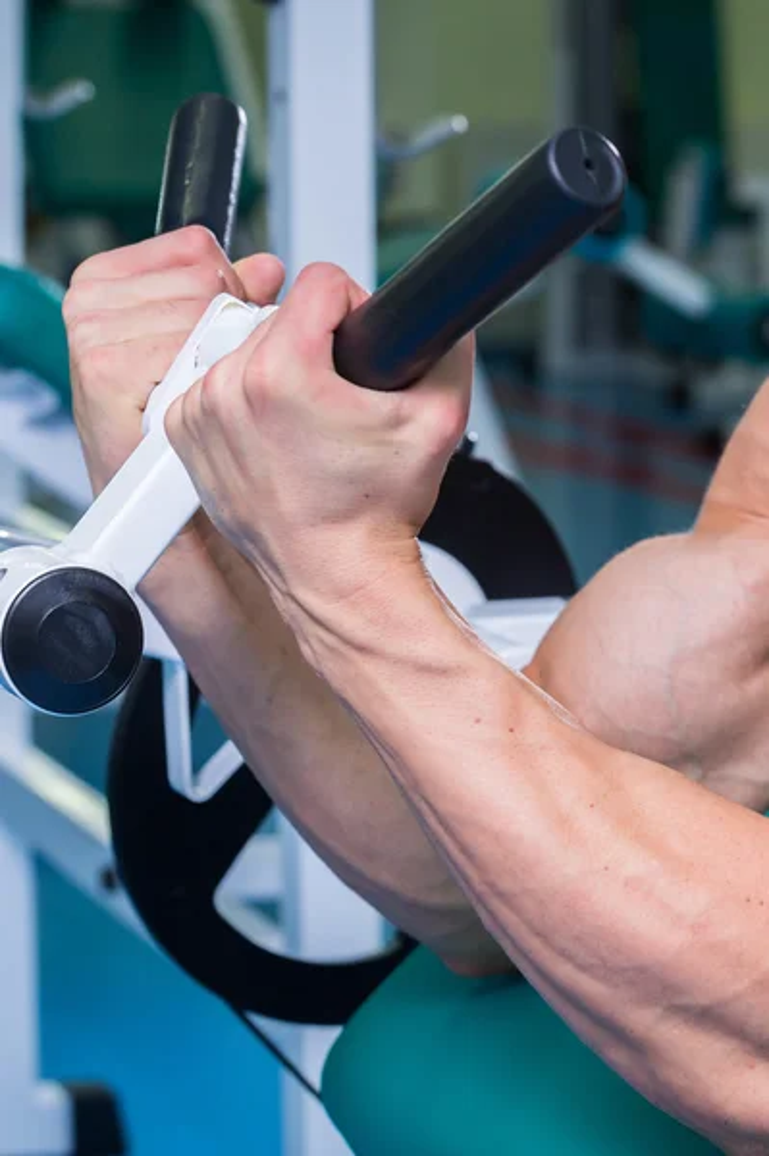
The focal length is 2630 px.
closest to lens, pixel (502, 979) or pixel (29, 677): pixel (29, 677)
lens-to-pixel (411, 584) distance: 118.7 cm
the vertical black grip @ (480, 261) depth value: 104.2 cm
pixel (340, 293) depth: 114.6 cm
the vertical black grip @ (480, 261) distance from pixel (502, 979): 50.8 cm
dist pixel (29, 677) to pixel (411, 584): 17.6 cm
